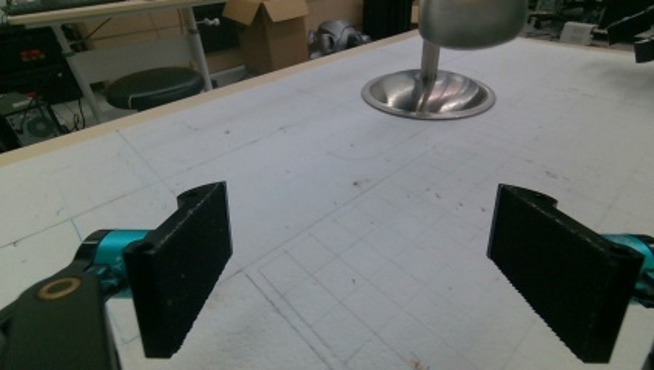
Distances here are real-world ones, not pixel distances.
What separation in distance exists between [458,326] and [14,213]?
30.4 centimetres

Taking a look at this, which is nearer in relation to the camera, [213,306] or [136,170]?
[213,306]

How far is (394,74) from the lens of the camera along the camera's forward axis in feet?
1.385

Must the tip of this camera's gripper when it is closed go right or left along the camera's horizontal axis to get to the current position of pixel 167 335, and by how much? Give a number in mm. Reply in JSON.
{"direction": "left", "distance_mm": 43}

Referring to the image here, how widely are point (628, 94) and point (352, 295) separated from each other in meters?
0.401

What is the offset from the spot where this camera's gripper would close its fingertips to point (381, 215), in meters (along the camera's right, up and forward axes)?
(0.027, -0.012, 0.109)

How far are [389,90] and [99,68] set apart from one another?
5.850 ft

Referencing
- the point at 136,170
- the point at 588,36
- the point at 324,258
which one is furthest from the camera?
the point at 588,36

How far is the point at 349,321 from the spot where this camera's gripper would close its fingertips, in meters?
0.075

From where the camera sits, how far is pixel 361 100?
0.381m

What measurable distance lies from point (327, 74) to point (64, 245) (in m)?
0.358

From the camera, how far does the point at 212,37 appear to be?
2.441 m

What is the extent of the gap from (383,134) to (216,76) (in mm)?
2495

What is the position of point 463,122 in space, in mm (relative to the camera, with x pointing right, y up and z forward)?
(133, 61, 327)

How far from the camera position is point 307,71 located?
0.475 m

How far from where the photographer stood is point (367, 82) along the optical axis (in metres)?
0.418

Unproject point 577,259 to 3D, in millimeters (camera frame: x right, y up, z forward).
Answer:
(52, -16, 69)

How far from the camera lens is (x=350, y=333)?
6.15 inches

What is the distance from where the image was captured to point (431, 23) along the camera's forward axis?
326 mm

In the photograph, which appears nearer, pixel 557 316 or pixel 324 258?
pixel 557 316

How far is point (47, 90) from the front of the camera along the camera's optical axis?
2083mm

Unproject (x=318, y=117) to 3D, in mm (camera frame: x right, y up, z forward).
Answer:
(-9, 70, 350)

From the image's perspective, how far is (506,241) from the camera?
0.315ft

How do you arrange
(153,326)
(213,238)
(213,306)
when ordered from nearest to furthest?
(153,326)
(213,238)
(213,306)

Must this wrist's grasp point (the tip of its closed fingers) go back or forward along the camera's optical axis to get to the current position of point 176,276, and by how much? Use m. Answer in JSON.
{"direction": "back", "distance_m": 0.042}
